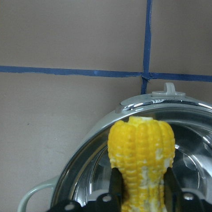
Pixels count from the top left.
Aligning the TCP with the pot at [168, 104] requires a shift to the right.
Distance from the fingertips to the corn at [142, 146]: 3.3 cm.
Moving straight along its axis, the tool tip reaches the level of the pot at [168, 104] after 4.1 cm.
Pointing the TCP at the pot at [168, 104] means moving it in the image up.
